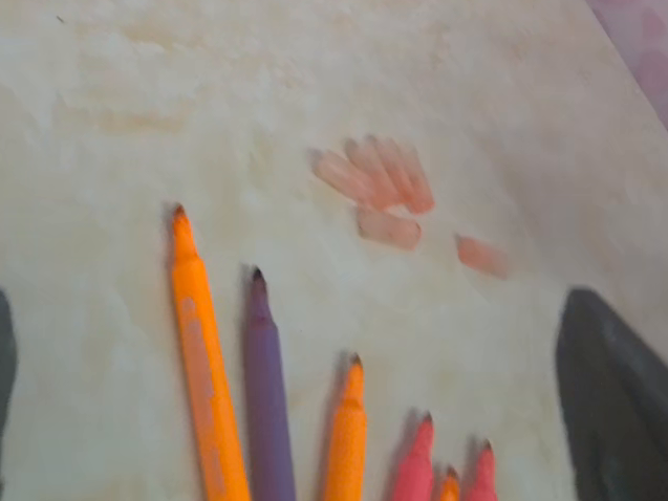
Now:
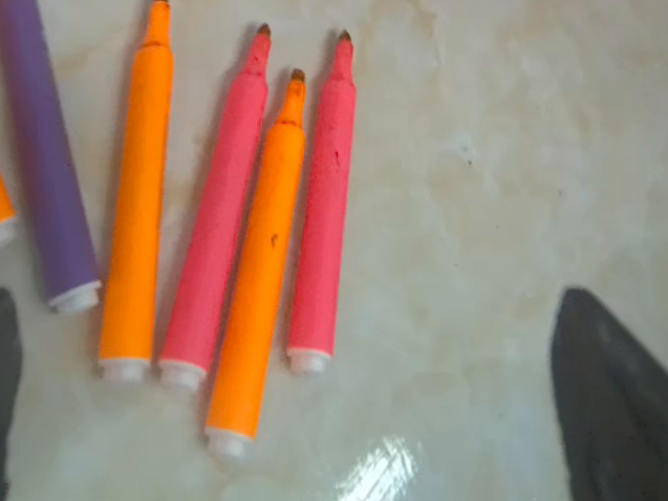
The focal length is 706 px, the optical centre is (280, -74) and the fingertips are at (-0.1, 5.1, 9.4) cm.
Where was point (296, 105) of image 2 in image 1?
out of view
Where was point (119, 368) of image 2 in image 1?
out of view
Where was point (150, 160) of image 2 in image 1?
out of view
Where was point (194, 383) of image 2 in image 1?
out of view
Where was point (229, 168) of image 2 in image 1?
out of view
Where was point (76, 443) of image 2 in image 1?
out of view
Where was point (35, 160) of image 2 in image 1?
[267, 487]
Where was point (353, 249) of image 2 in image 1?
out of view
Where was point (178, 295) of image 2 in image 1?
out of view
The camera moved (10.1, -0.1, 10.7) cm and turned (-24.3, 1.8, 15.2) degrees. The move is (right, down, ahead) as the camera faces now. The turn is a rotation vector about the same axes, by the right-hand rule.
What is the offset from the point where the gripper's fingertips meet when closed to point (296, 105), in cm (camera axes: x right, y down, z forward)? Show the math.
Same point in image 1: out of view, so can't triangulate
Depth by eye ≈ 27.6 cm
Right of the camera ≈ 0.6 cm
Down from the camera ≈ 6.5 cm
Offset = (right, down, depth) - fingertips = (0.6, 6.5, 27.6) - (-0.1, 5.1, 9.4) = (0.7, 1.4, 18.2) cm
Would closing now pinch that exact spot? no
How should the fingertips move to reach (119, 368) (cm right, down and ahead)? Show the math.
Same point in image 1: out of view, so can't triangulate
Depth by eye ≈ 20.5 cm
Right of the camera ≈ -4.7 cm
Down from the camera ≈ 12.0 cm
Offset = (right, down, depth) - fingertips = (-4.7, 12.0, 20.5) - (-0.1, 5.1, 9.4) = (-4.6, 6.9, 11.1) cm
Would closing now pinch that exact spot? no
